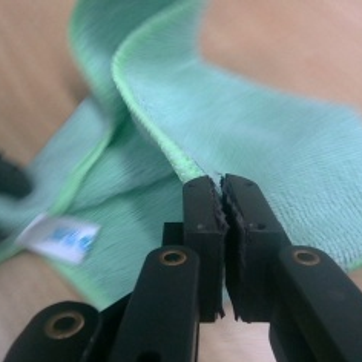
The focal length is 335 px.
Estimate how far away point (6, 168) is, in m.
0.164
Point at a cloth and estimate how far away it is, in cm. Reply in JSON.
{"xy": [292, 144], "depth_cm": 17.7}
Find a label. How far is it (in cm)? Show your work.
Pixel: (58, 233)
Opposite edges: (27, 226), (91, 247)
Apparent span = √((91 - 27)² + (247 - 226)²) = 67 px
Physical span ≈ 3.3 cm
Depth = focal length × physical span / apparent span = 335 × 3.3 / 67 = 16.5 cm
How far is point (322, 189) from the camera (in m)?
0.163
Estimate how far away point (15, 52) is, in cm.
22.5
